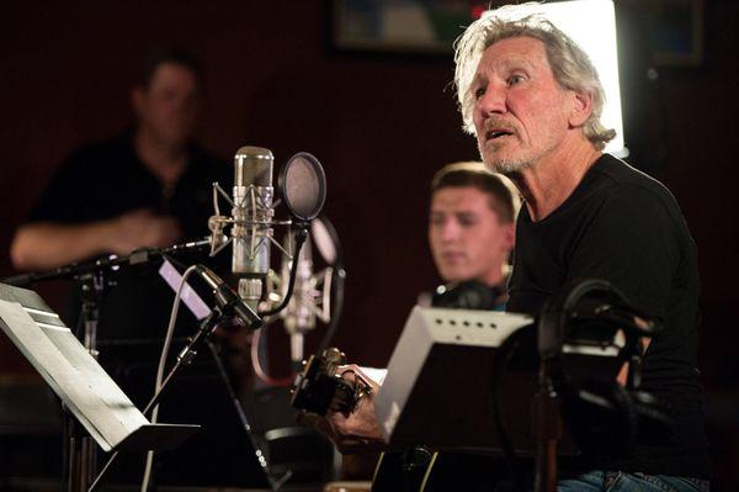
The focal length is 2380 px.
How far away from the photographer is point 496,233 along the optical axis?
28.5 feet

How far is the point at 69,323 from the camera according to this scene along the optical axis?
7.69 meters

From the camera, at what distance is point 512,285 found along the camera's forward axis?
5203 mm

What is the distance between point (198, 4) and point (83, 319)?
5.61m

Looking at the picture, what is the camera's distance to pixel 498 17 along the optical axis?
5289 mm

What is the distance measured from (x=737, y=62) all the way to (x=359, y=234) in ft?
7.04

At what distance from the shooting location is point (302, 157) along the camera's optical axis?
4941 millimetres

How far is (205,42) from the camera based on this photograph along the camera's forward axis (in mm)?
11117

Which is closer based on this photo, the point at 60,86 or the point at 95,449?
the point at 95,449

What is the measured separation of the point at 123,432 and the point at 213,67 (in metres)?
7.03

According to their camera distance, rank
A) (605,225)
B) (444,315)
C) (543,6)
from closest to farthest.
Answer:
(444,315), (605,225), (543,6)

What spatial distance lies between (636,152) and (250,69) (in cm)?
372

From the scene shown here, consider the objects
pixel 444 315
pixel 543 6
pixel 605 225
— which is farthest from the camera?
pixel 543 6

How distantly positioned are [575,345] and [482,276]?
4.96m

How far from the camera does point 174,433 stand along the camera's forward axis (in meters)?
4.54

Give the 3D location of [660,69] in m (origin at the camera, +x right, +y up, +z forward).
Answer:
(1.43, 0.87, 11.71)

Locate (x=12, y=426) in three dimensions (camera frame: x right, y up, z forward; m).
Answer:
(-1.38, -0.70, 9.20)

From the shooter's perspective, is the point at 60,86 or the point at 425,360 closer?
the point at 425,360

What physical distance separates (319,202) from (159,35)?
6.18 meters

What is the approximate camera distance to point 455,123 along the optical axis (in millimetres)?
11578

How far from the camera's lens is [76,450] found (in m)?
4.98

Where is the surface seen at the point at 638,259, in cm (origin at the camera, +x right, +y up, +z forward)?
(48, -2, 429)

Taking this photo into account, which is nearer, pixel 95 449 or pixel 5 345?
pixel 95 449
